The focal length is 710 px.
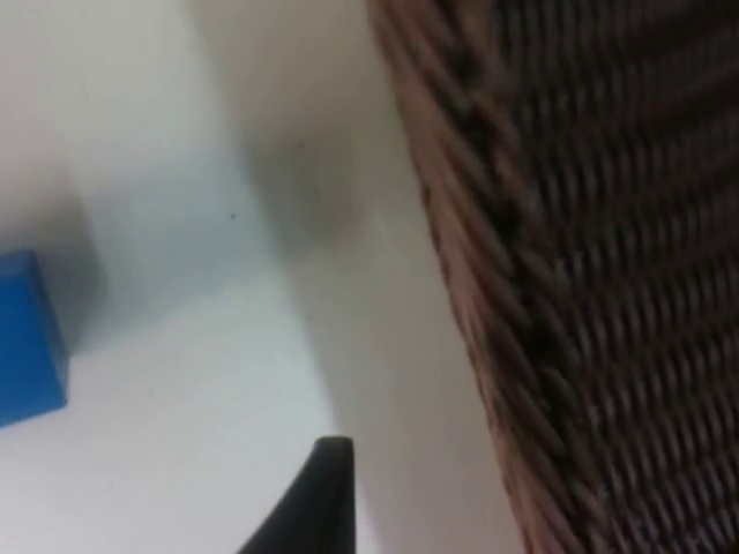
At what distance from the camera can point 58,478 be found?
16.8cm

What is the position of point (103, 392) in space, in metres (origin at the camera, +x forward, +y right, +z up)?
(0.169, -0.064, -0.025)

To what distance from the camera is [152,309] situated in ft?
0.559

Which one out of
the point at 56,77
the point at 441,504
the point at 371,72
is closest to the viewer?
the point at 56,77

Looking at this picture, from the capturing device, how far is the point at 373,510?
200mm

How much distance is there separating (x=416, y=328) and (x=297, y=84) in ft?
0.235

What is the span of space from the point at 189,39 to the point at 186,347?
7.3 centimetres

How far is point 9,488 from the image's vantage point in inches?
6.49

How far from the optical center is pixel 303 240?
18.1 cm

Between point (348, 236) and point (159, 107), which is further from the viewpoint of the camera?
point (348, 236)

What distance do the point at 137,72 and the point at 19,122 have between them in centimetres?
2.8

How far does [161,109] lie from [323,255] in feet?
0.172

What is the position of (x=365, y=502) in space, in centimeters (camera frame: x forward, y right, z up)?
(19.9, -0.3, -6.0)

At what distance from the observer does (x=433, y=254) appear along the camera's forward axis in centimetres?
19.4

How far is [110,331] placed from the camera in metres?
0.168

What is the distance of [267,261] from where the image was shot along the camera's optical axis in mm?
178

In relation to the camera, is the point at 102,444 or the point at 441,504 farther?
the point at 441,504

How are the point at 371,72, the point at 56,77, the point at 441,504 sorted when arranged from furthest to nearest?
the point at 441,504 → the point at 371,72 → the point at 56,77

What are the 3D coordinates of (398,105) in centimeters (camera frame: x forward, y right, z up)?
(18.3, 0.6, 4.8)

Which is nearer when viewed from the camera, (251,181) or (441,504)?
(251,181)

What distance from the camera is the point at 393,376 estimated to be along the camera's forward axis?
196mm

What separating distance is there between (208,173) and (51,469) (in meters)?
0.079

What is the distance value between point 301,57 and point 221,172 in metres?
0.035
